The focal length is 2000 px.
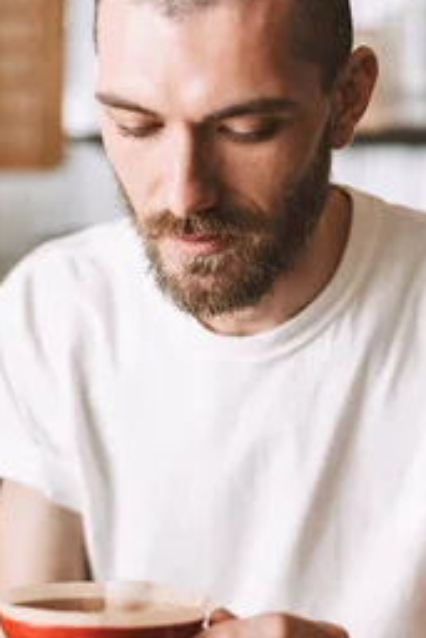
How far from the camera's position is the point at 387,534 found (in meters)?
1.89

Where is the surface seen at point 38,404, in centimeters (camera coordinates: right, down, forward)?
(-17, 9, 200)

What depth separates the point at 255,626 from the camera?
1.32 metres

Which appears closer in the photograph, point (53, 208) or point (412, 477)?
point (412, 477)

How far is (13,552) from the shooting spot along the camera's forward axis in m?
2.00

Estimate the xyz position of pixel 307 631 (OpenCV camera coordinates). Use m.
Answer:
(0.06, 0.21, 1.34)

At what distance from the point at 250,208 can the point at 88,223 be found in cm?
272

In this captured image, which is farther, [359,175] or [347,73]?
[359,175]

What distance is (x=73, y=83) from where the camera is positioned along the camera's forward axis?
4.37 metres

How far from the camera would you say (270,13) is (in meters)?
1.70

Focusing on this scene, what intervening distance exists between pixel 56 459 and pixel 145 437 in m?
0.10

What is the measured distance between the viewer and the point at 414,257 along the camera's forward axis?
1.96m

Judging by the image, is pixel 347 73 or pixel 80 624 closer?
pixel 80 624

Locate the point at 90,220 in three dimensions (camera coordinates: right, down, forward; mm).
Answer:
(-266, -214, 4388)

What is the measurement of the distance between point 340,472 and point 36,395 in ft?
1.05

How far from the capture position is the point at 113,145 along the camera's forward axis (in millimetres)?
1747

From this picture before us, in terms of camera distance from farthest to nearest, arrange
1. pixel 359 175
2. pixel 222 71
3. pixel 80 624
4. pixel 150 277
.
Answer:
pixel 359 175 → pixel 150 277 → pixel 222 71 → pixel 80 624

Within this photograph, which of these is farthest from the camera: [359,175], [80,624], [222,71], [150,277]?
[359,175]

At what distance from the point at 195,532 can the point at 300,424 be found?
0.15 metres

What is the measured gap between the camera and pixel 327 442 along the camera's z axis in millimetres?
1896

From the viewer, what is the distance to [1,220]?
4475 millimetres

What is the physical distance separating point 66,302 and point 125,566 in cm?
27

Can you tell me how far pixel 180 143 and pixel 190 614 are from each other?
1.48 feet
